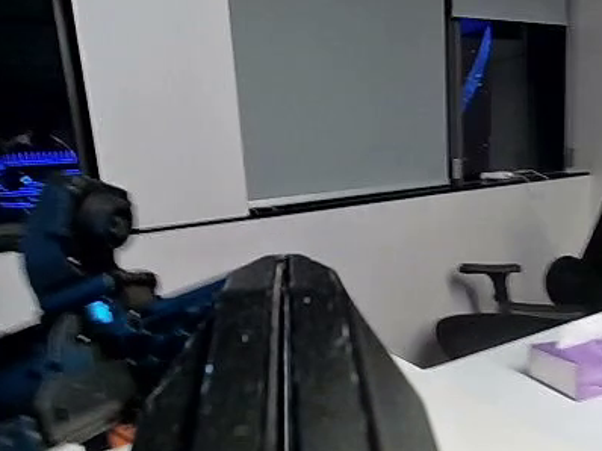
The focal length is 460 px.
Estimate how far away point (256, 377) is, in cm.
6.3
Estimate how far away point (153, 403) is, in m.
0.064
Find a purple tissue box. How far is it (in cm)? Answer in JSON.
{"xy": [589, 370], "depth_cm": 66.3}
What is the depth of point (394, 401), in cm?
6.2
